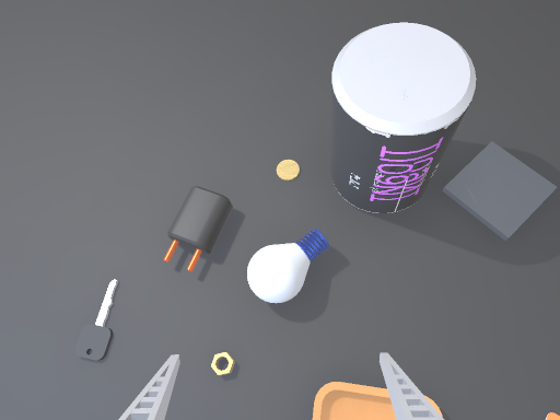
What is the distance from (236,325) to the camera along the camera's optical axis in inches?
11.15

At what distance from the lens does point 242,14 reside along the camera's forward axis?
0.396 meters

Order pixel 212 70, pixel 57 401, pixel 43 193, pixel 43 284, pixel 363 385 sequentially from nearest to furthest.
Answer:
pixel 363 385, pixel 57 401, pixel 43 284, pixel 43 193, pixel 212 70

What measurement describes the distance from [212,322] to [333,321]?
0.082m

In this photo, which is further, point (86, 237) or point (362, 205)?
point (86, 237)

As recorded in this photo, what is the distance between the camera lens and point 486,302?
27.2 cm

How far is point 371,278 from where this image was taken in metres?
0.286

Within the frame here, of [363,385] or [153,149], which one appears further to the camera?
[153,149]

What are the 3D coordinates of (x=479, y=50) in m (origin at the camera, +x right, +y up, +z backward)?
(0.168, 0.134, -0.351)

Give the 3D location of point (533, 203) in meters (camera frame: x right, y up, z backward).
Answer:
(0.175, 0.004, -0.289)

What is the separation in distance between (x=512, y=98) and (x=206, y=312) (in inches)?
11.28

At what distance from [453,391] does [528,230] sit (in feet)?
0.399

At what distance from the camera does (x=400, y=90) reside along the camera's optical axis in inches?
8.35

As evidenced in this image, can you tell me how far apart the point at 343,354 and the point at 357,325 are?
2.1 cm

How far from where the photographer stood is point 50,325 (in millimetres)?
297

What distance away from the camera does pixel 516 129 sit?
319 millimetres

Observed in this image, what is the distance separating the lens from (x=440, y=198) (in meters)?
0.304

